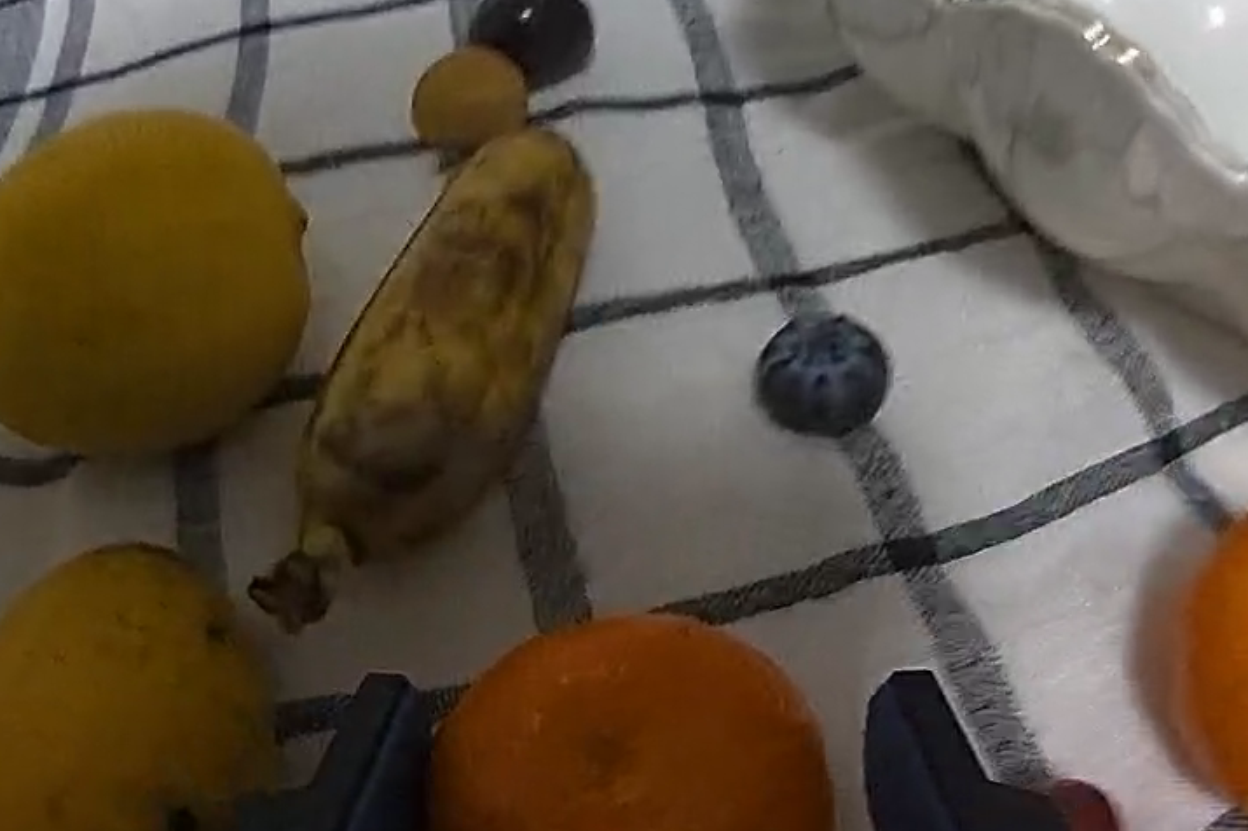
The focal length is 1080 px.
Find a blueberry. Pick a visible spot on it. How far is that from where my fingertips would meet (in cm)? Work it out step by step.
Where the fingertips would meet: pixel (654, 710), depth ~ 12.9 cm
Blueberry: pixel (821, 374), depth ~ 16.4 cm
Forward = object depth - fingertip depth = 16.4 - 12.9 = 3.5 cm
Right of the fingertips ~ 2.6 cm
Down from the fingertips ~ -4.2 cm
Straight-line distance = sqrt(forward**2 + right**2 + down**2) = sqrt(3.5**2 + 2.6**2 + (-4.2)**2) = 6.1 cm
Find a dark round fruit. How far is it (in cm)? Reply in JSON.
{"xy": [534, 32], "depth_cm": 21.7}
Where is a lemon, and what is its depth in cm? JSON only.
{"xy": [124, 281], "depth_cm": 13.6}
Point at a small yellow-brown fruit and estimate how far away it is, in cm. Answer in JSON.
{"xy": [470, 96], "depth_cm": 20.4}
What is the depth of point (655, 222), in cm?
20.3
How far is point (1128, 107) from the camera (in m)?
0.12
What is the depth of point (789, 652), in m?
0.15
